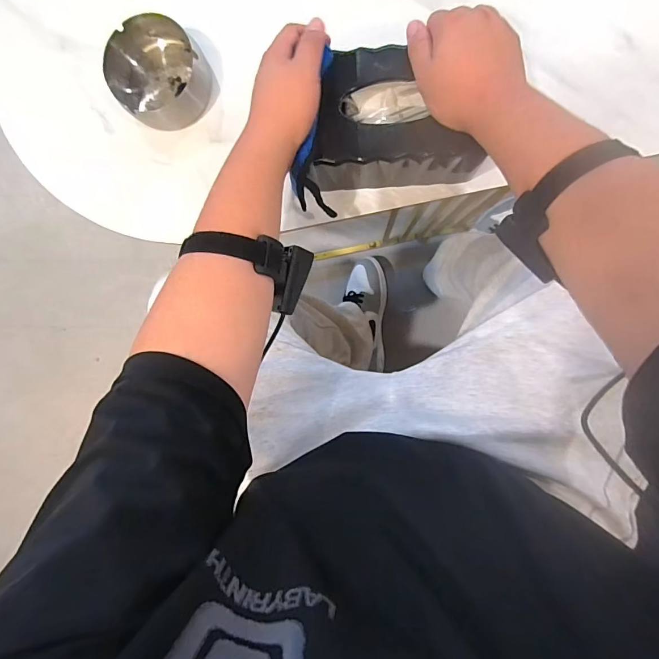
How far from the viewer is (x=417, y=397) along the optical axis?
1.498 feet

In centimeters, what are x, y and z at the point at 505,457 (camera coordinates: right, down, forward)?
(17.1, 12.4, 39.3)

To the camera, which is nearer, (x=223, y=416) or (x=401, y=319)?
(x=223, y=416)

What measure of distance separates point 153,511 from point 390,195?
41.3 centimetres

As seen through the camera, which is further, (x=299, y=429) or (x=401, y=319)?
(x=401, y=319)

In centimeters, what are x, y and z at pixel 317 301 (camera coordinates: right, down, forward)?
(-2.4, -5.5, 79.1)

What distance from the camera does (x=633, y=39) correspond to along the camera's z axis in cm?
45.0

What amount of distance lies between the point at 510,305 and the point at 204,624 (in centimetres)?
43.0

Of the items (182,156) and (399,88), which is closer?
(399,88)

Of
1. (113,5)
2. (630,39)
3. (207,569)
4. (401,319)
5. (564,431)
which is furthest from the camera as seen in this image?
(401,319)

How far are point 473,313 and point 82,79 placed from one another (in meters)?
0.63

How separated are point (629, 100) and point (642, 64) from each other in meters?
0.04

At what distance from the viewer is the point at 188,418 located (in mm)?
271

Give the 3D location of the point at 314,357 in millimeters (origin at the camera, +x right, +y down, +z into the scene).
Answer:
(-20, 36, 531)

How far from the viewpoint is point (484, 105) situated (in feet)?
1.11

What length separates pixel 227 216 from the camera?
1.133ft

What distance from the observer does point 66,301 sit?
104.7cm

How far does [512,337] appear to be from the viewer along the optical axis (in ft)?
1.47

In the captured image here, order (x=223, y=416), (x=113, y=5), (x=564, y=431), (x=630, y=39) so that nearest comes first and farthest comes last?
(x=223, y=416) < (x=564, y=431) < (x=630, y=39) < (x=113, y=5)

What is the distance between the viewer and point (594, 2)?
44.7 centimetres

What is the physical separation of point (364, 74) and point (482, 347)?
1.033 ft

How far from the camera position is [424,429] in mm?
410

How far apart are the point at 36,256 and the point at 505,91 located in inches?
42.90
